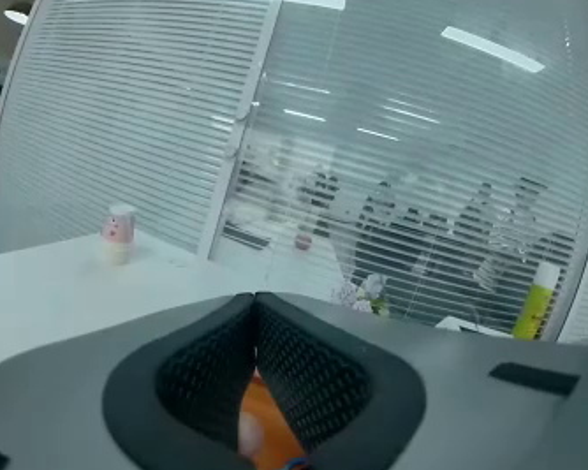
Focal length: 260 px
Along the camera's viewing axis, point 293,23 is 55 centimetres out.
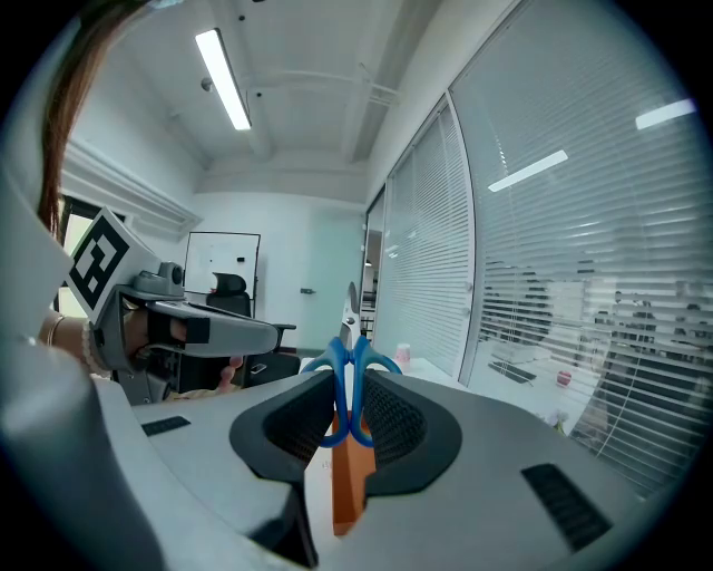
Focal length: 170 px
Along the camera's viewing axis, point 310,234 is 239 centimetres out.
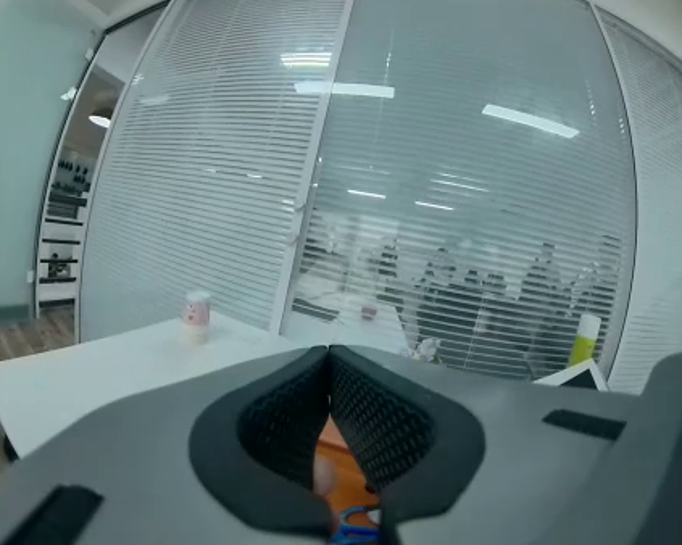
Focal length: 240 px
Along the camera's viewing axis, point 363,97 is 62 centimetres out.
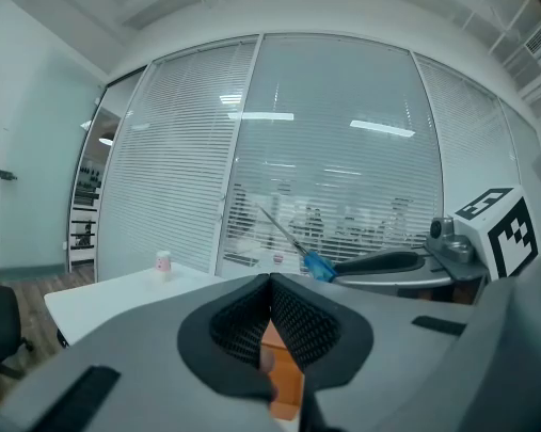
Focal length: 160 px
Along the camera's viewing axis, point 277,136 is 72 centimetres out.
